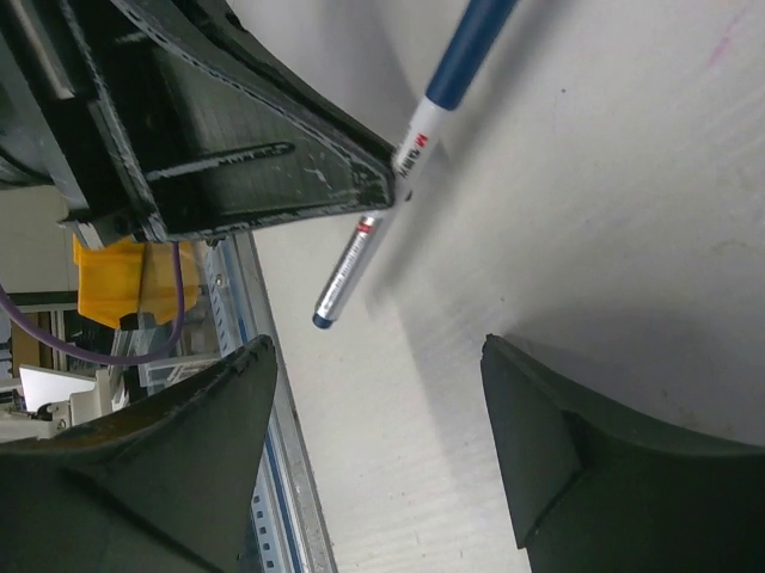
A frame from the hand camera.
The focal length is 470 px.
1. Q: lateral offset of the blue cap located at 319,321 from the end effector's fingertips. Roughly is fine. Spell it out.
Left one inch.
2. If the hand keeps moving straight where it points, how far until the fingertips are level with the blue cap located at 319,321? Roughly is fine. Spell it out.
One inch.
